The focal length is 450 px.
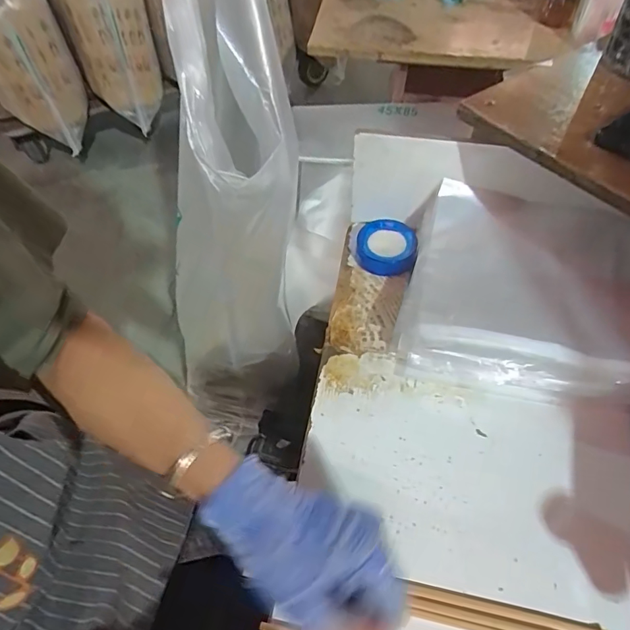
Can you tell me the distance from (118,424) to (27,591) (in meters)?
0.10

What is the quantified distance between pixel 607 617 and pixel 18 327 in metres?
0.44

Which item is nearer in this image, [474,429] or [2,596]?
[2,596]

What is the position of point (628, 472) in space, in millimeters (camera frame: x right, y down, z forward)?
(273, 137, 367)

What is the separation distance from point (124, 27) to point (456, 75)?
0.89m

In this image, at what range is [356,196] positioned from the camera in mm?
549

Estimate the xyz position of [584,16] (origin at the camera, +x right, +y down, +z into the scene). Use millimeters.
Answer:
(564, -620, 956)

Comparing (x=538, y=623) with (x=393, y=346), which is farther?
(x=393, y=346)

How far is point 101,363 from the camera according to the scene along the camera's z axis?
1.024ft

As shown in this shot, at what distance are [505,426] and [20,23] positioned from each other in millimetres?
1381

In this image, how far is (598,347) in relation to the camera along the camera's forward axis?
0.38 meters

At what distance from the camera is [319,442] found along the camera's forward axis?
0.39m

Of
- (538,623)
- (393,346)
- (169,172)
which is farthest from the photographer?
(169,172)

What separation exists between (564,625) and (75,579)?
13.96 inches

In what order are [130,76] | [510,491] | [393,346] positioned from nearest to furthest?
[510,491]
[393,346]
[130,76]

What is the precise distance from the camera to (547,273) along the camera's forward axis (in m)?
0.44

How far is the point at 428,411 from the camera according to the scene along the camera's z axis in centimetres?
40.7

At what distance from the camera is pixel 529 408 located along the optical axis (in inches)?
15.94

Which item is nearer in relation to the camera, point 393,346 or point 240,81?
point 240,81

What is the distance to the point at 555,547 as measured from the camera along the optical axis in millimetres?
333

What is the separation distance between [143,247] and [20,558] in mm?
1093

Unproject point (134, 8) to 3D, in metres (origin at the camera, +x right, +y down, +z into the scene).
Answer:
(-0.463, -0.789, 1.282)

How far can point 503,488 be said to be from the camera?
0.36 m
